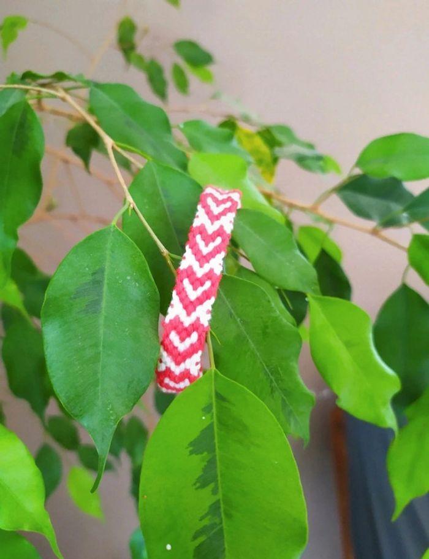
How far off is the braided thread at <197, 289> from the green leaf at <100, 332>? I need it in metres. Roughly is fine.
about 0.03 m

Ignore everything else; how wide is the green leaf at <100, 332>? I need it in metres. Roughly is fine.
about 0.03 m

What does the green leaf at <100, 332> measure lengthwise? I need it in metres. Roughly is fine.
about 0.08 m

